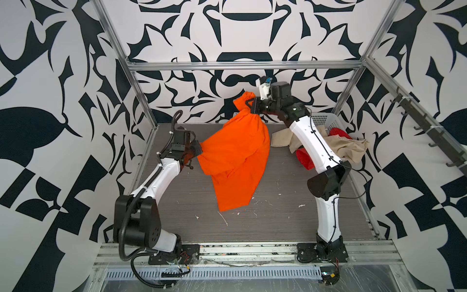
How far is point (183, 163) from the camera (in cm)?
64.5
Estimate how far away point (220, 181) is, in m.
0.951
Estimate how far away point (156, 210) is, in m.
0.466
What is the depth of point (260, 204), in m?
0.896
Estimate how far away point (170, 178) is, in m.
0.571
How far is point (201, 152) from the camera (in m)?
0.805
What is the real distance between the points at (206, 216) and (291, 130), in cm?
55.8
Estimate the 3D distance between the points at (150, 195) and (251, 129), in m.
0.516
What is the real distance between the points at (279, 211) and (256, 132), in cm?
39.1
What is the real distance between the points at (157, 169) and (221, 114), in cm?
76.3
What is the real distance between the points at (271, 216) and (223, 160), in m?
0.349
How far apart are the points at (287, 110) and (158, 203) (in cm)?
47.9
